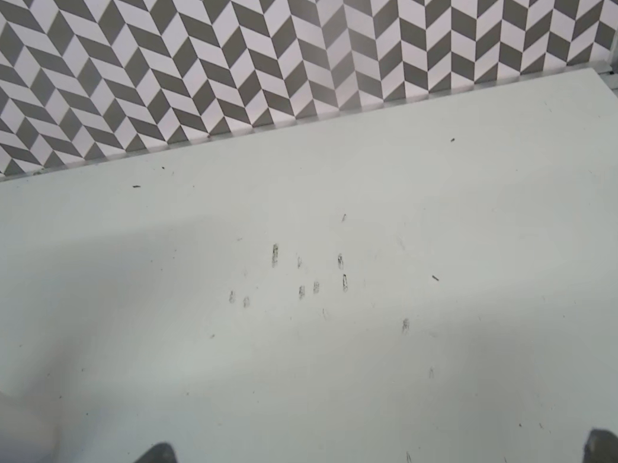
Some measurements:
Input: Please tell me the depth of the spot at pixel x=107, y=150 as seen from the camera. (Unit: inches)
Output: 19.2in
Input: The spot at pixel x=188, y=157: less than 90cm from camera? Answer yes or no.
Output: Yes
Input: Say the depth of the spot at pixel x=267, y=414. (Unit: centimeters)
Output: 23.3cm
